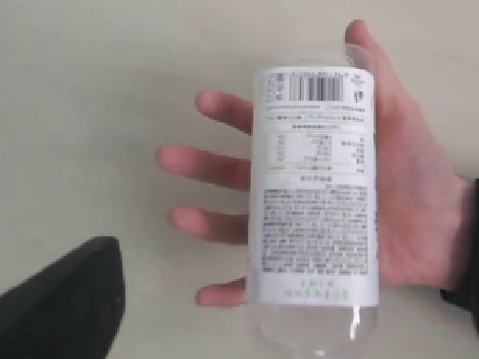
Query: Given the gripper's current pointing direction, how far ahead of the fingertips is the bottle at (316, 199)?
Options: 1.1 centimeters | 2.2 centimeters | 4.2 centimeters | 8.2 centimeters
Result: 4.2 centimeters
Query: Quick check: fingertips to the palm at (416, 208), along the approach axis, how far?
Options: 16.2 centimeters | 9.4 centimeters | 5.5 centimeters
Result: 9.4 centimeters
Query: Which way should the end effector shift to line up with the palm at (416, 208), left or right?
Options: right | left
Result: right
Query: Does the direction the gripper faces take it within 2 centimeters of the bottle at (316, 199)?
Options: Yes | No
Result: Yes
